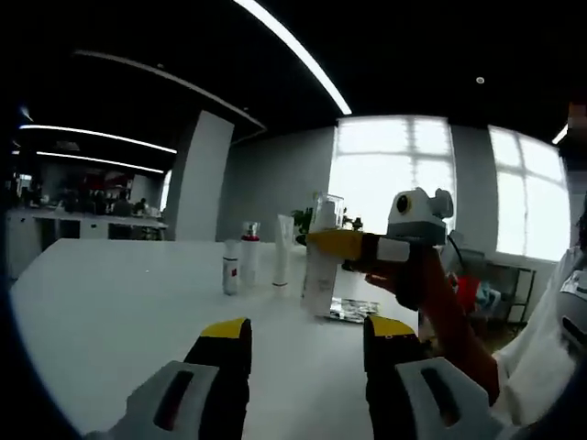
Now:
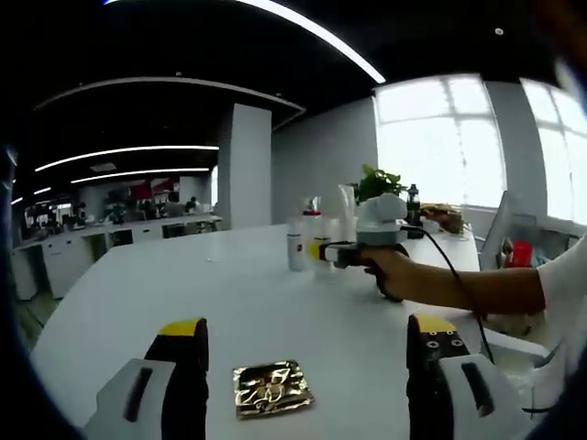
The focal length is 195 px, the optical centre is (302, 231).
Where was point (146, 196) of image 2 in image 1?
[99, 188]
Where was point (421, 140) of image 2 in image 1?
[375, 175]
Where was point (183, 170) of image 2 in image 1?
[140, 167]
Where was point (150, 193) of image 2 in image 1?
[104, 186]
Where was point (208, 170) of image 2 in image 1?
[162, 173]
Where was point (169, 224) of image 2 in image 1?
[116, 223]
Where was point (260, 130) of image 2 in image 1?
[220, 142]
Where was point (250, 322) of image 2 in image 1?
[182, 342]
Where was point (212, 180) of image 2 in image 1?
[164, 184]
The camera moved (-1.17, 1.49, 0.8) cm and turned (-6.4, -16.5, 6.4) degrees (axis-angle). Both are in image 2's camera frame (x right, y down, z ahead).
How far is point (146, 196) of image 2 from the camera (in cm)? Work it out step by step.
Match in image 1: (99, 188)
Lens distortion: too large to triangulate
Depth by eye ≈ 355.6 cm
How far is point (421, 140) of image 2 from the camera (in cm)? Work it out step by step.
Match in image 1: (375, 175)
Lens distortion: too large to triangulate
Depth by eye ≈ 188.4 cm
